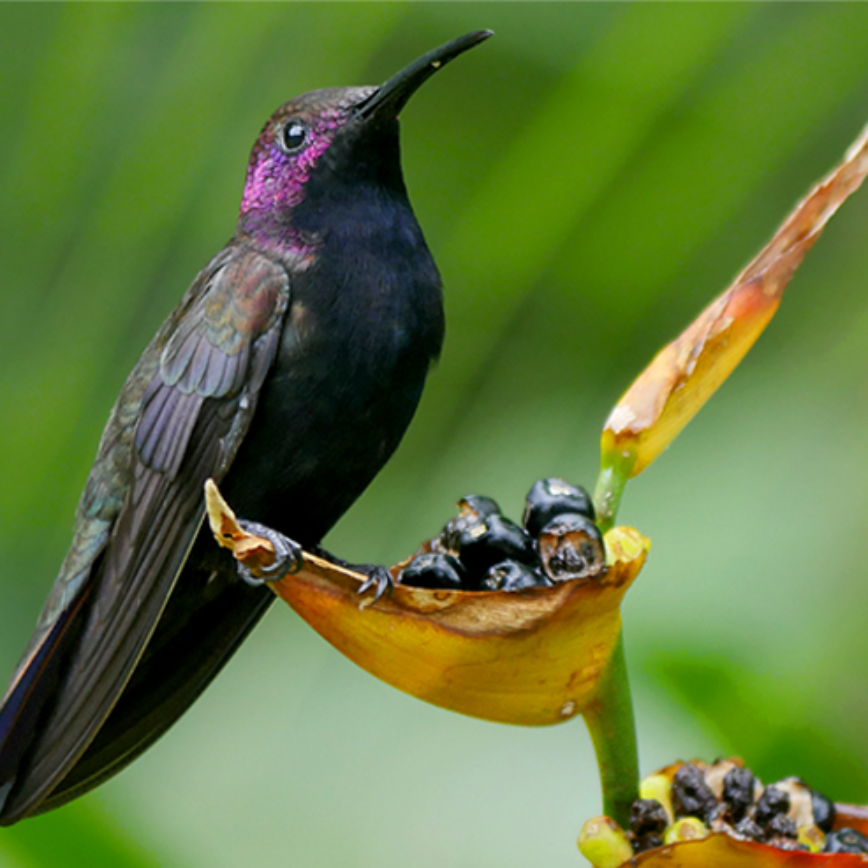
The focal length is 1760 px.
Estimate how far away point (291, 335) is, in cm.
23.0
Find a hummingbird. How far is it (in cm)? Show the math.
Pixel: (243, 425)
Endpoints: (4, 824), (483, 30)
Size in the image = √((483 - 4)² + (824 - 30)²) = 927 px
True size ≈ 12.1 cm
Distance = focal length · true size / size in the image = 1760 · 12.1 / 927 = 23.0 cm
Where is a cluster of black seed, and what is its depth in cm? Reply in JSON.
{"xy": [740, 810], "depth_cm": 20.0}
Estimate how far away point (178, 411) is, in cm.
22.9
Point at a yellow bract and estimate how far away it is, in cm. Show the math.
Pixel: (463, 629)
Endpoints: (224, 544), (608, 655)
Size in the image = √((608 - 224)² + (655 - 544)²) = 400 px
True size ≈ 4.1 cm
Distance = focal length · true size / size in the image = 1760 · 4.1 / 400 = 18.0 cm
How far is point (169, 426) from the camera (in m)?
0.228
